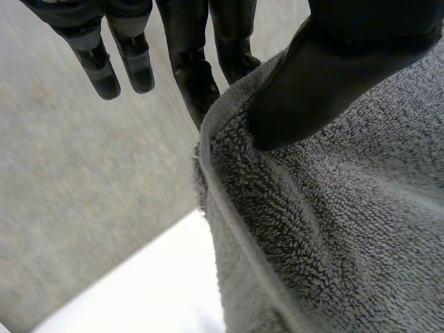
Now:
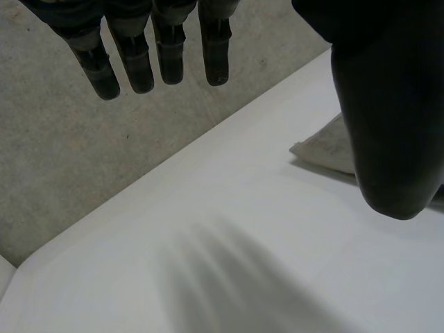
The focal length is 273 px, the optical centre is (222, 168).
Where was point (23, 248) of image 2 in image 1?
[29, 319]
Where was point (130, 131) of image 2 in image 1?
[142, 196]
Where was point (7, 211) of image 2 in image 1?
[17, 281]
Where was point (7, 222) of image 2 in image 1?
[17, 292]
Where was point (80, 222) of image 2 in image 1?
[89, 290]
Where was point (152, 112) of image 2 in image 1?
[164, 176]
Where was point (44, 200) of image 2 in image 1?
[55, 268]
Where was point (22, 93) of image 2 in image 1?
[43, 165]
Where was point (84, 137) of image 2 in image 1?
[98, 204]
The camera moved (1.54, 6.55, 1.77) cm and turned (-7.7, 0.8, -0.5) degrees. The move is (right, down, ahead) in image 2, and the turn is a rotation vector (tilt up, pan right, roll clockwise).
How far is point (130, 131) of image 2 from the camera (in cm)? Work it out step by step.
Match in image 1: (142, 196)
Lens distortion: small
Corrected for the turn = (142, 196) rotated by (7.7, -0.8, 0.5) degrees = (138, 159)
Disparity in y = 159 − 131 = 28 px
Pixels from centre = 159 − 168 = -9 px
Depth = (focal length × move down − pixels from centre × move ahead) / disparity = (273 × 6.55 − (-9) × 1.77) / 28 = (1788.15 − (-15.93)) / 28 = 1804.08 / 28 = 64.4 cm
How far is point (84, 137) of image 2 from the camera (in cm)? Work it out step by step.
Match in image 1: (98, 204)
Lens distortion: small
Corrected for the turn = (98, 204) rotated by (7.7, -0.8, 0.5) degrees = (94, 166)
Disparity in y = 166 − 137 = 29 px
Pixels from centre = 166 − 168 = -2 px
Depth = (focal length × move down − pixels from centre × move ahead) / disparity = (273 × 6.55 − (-2) × 1.77) / 29 = (1788.15 − (-3.54)) / 29 = 1791.69 / 29 = 61.8 cm
